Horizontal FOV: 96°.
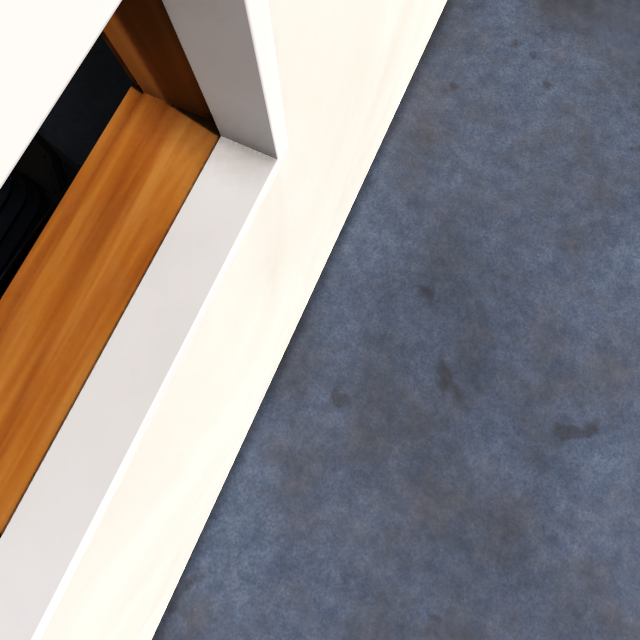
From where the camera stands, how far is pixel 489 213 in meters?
1.035

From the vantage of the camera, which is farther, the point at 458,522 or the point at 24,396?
the point at 458,522

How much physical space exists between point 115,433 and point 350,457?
83.6 cm

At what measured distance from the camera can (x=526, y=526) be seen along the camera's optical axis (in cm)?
89.7

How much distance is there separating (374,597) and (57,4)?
4.091 ft

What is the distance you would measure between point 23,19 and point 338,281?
3.031 ft

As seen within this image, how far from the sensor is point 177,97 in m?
0.237

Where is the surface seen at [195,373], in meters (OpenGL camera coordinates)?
(-0.131, -0.056, -0.302)

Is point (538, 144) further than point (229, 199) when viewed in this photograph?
Yes

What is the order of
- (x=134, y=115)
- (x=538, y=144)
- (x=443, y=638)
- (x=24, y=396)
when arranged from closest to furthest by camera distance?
(x=24, y=396)
(x=134, y=115)
(x=443, y=638)
(x=538, y=144)

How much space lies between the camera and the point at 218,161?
0.778 feet

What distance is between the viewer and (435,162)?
3.480 ft

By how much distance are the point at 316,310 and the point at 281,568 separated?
2.649ft

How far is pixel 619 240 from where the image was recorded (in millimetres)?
1025

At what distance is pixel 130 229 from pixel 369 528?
102.7 centimetres

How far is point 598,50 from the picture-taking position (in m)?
1.129

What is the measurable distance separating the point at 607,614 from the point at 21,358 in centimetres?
153.7

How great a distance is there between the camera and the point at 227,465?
2.675 feet

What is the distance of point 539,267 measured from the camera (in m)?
1.010

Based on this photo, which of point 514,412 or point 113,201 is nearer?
point 113,201

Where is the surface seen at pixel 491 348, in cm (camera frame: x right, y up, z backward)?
(58.1, -9.7, -97.1)

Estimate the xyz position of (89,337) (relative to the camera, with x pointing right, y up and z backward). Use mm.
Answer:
(-178, -14, -221)

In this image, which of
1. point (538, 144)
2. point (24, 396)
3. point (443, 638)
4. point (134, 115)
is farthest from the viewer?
point (538, 144)
